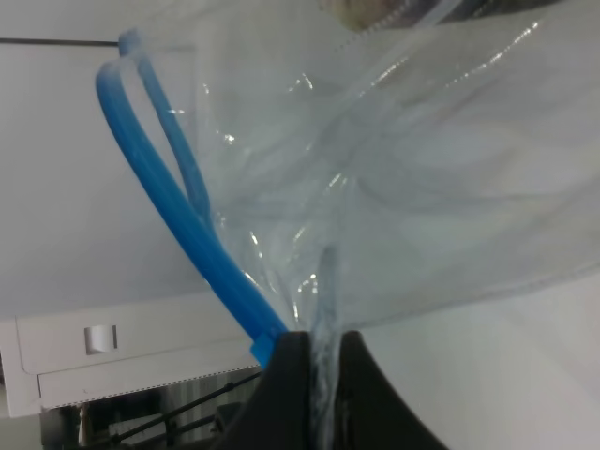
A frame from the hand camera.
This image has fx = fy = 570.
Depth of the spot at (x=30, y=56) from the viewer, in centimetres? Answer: The depth is 61.4 cm.
